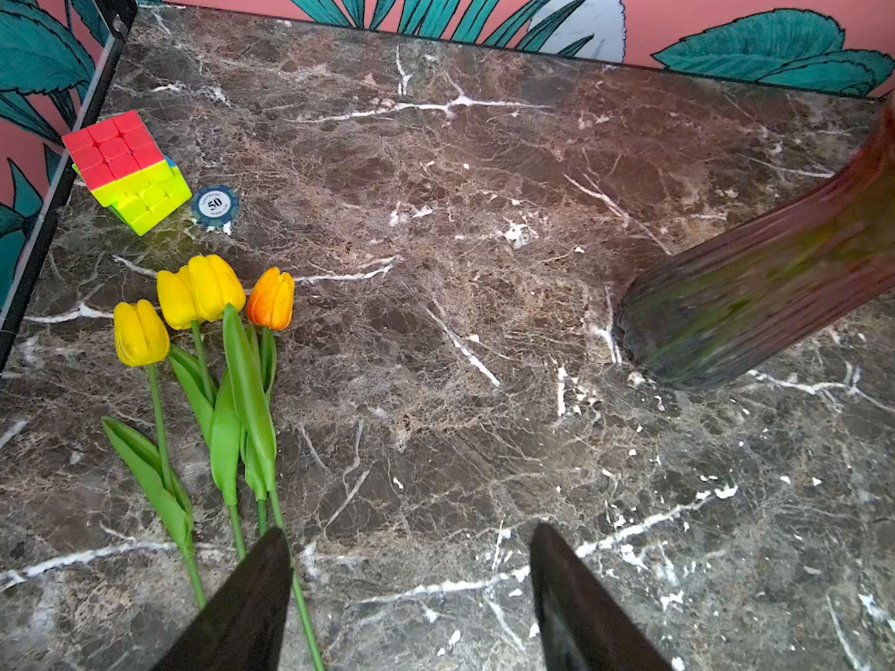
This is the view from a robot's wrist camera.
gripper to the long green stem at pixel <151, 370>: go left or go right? Left
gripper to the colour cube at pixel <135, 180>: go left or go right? Left
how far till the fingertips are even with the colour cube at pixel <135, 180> About 255mm
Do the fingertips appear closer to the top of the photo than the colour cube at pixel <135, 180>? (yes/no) No
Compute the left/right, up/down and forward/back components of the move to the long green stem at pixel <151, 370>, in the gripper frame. 186mm to the left, 80mm down and 188mm forward
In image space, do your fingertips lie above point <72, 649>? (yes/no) Yes
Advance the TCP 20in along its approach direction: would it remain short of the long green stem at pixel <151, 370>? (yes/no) No
